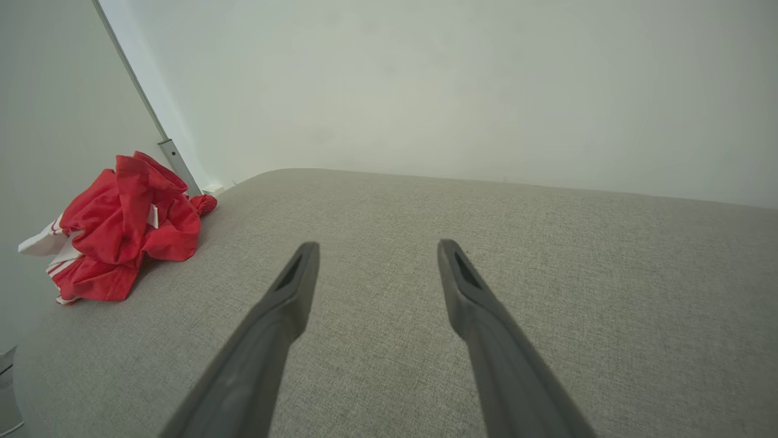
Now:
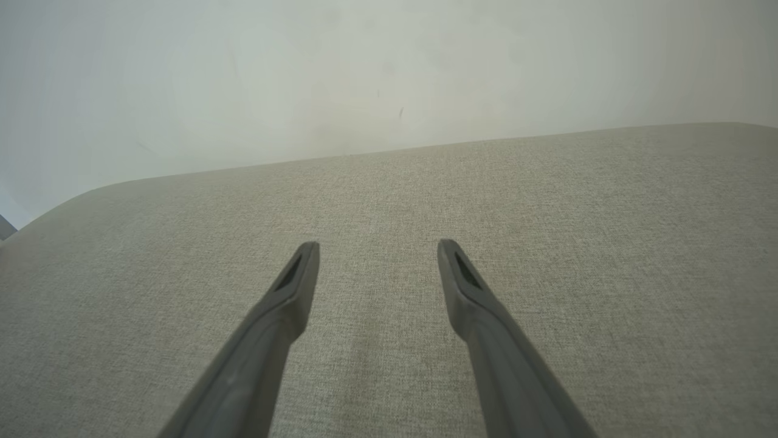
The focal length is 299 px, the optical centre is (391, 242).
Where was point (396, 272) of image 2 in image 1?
[665, 335]
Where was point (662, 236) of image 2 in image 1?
out of view
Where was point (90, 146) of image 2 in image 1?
[280, 135]
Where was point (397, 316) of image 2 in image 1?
[681, 385]
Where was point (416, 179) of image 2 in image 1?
[650, 232]
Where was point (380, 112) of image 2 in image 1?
[568, 144]
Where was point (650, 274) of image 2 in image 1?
out of view
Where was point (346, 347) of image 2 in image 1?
[627, 402]
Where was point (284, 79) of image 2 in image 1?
[475, 101]
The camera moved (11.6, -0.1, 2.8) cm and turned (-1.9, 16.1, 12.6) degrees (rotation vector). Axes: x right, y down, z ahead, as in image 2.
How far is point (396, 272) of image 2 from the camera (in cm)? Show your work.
In image 1: (665, 335)
Lens distortion: too large to triangulate
Depth ≈ 19.0 cm
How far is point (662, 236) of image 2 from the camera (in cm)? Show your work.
In image 1: out of view, so can't triangulate
Depth ≈ 17.7 cm
